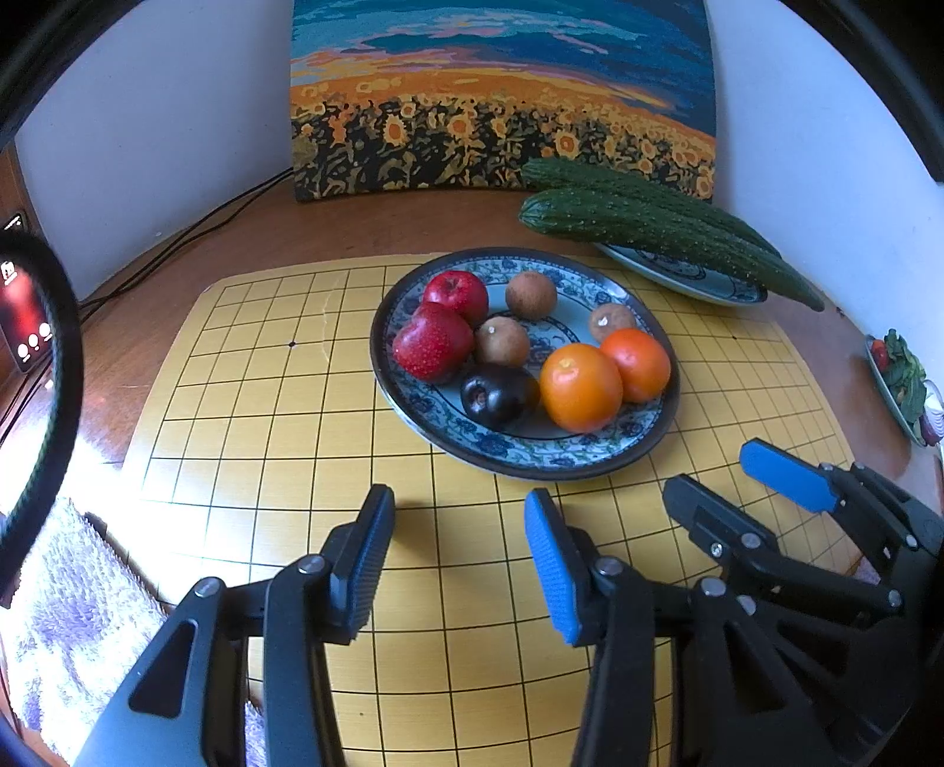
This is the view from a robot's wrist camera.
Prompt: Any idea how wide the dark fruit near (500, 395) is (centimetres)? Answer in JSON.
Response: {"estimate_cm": 2.8}

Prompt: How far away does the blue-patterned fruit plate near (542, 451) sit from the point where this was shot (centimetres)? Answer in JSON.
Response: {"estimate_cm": 13.5}

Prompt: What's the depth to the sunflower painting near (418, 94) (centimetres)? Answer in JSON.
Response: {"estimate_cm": 24.8}

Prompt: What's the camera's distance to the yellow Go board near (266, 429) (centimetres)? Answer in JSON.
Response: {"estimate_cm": 14.4}

